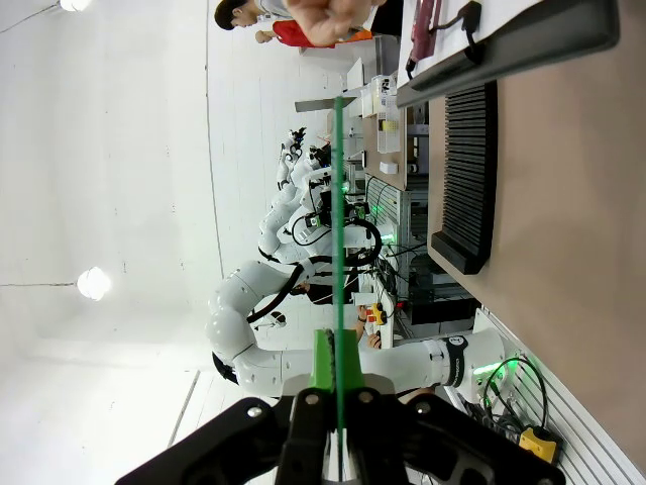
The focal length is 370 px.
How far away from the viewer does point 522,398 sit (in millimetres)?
692

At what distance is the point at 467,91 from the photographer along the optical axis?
0.566 meters

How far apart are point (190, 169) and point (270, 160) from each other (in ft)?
3.691

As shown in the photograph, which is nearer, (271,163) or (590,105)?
(590,105)

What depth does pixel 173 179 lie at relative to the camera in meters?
4.712

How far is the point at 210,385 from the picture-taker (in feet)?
12.237

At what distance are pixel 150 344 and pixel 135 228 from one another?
169.7 centimetres

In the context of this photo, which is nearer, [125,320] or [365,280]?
[365,280]

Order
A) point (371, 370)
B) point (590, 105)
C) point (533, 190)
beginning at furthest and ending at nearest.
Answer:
point (371, 370) → point (533, 190) → point (590, 105)

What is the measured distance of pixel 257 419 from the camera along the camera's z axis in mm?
100

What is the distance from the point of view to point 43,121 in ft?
13.141

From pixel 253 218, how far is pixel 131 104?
243.1 centimetres

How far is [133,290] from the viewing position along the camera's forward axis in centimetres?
514.5

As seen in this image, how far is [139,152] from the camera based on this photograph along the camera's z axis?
449.0 centimetres

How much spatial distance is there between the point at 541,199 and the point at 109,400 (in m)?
4.278

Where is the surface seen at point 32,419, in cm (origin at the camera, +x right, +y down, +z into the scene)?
(-324.4, 188.4, 275.4)

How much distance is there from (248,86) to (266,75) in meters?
0.285

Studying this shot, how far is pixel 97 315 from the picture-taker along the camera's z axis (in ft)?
16.304

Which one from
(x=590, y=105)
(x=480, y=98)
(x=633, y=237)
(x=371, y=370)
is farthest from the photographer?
(x=371, y=370)

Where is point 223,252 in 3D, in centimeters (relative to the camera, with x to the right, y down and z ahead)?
(-148.5, 2.6, 520.8)

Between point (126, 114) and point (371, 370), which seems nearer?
point (371, 370)

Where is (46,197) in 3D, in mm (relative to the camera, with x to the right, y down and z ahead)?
(-4263, -811, 4378)

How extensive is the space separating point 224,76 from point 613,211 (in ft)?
16.181
